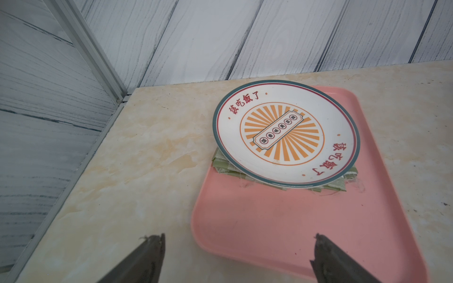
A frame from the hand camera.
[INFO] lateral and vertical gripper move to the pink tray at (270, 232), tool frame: Right 4.0cm, then down 6.2cm.
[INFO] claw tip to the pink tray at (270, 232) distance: 8.9cm.
